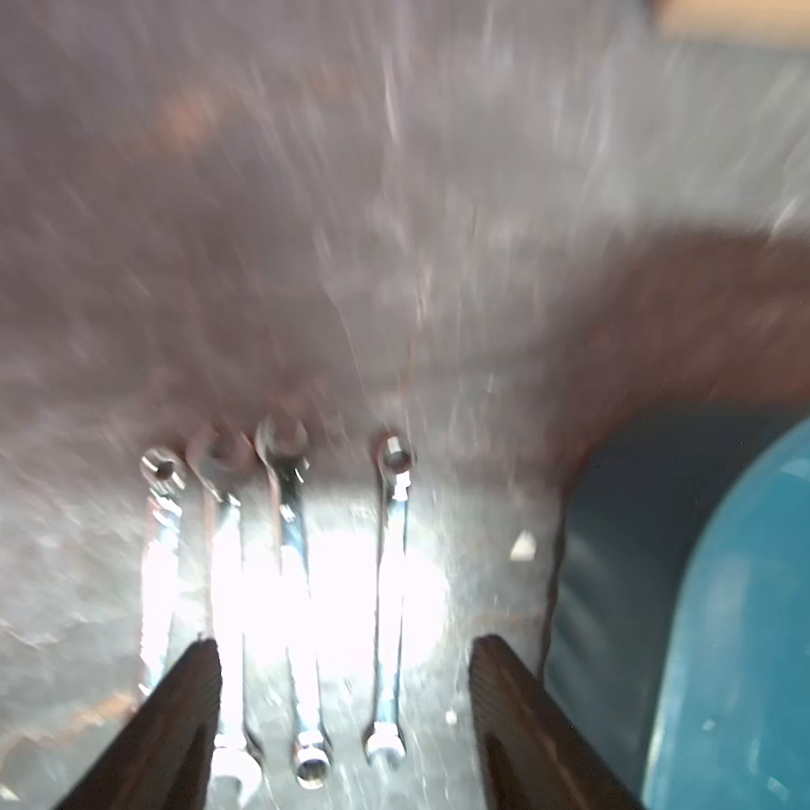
1. What's the approach-axis offset to the small chrome wrench located at (383, 740) from the fingertips?
1.3 in.
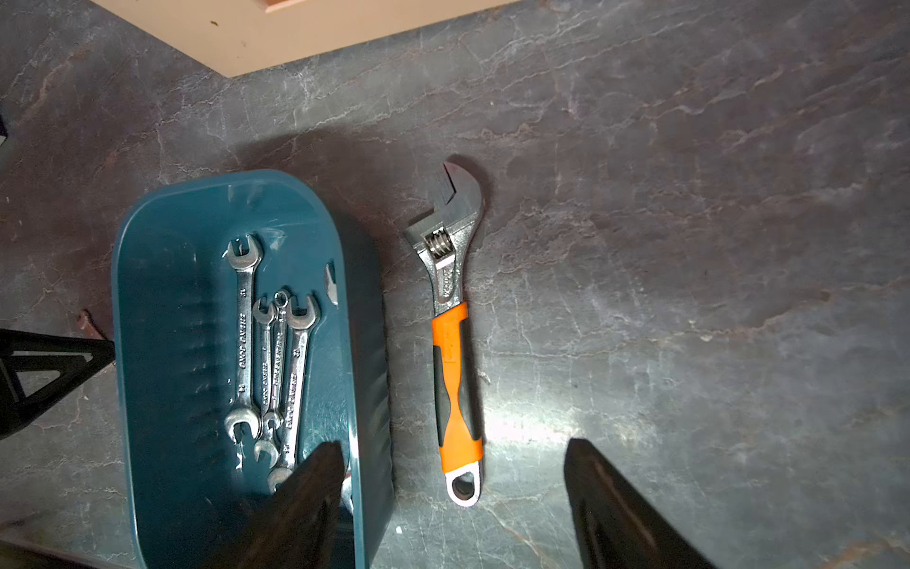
2. What's the approach-axis offset to the orange-handled adjustable wrench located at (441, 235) from the fingertips?
5.1 in.
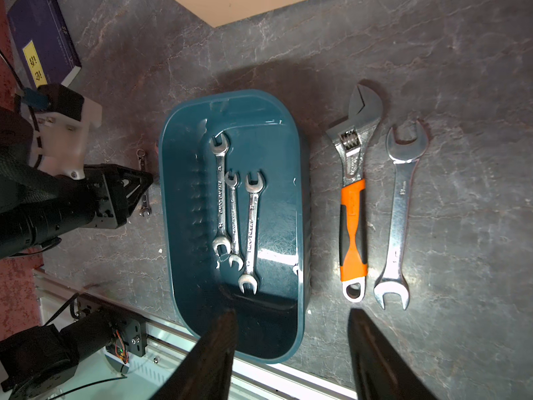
3. What's the approach-axis offset to the silver open-ended wrench located at (247, 279) from the fingertips?
6.1 in.
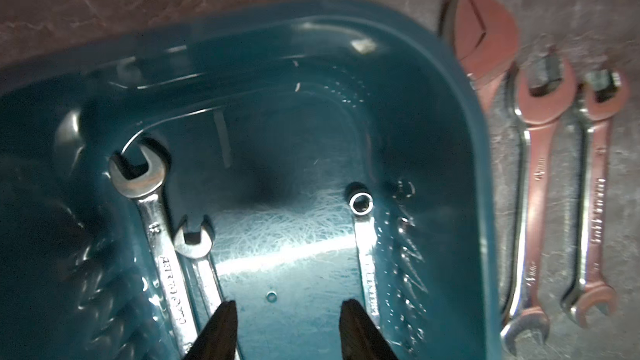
4. What's the approach-axis offset to the thin wrench located at (359, 200) from the fingertips?
2.3 in.
